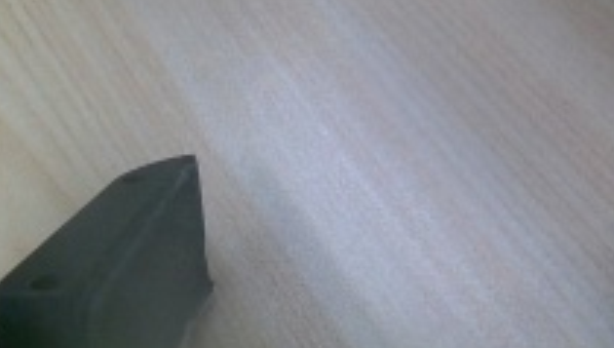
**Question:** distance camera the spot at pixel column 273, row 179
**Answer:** 4.5 inches

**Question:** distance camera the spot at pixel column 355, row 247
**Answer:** 4.2 inches

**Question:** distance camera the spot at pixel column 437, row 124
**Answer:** 4.5 inches

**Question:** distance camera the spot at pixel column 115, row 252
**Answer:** 2.8 inches

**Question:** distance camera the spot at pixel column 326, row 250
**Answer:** 4.2 inches

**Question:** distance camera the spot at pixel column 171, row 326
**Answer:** 3.2 inches

